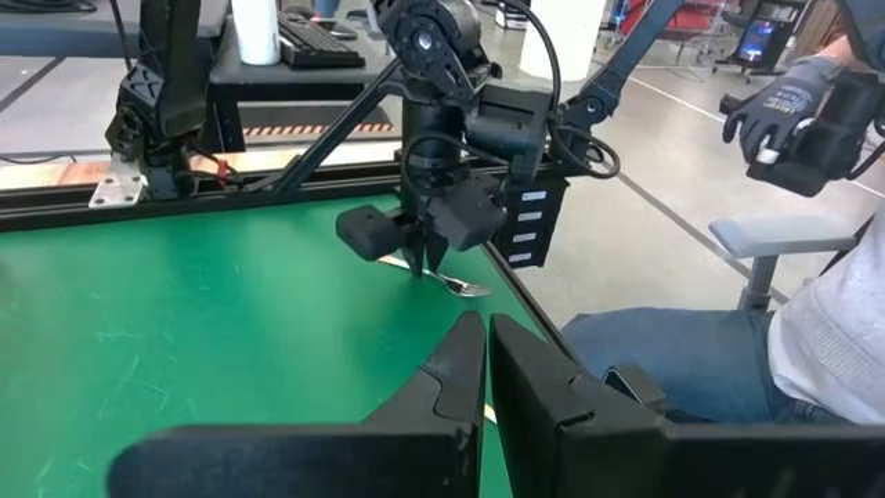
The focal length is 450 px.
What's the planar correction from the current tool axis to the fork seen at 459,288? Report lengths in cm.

Shift 0.3 centimeters to the right and 15.0 centimeters down.

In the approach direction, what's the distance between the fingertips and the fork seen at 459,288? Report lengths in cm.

That'd be 35.7 centimeters.

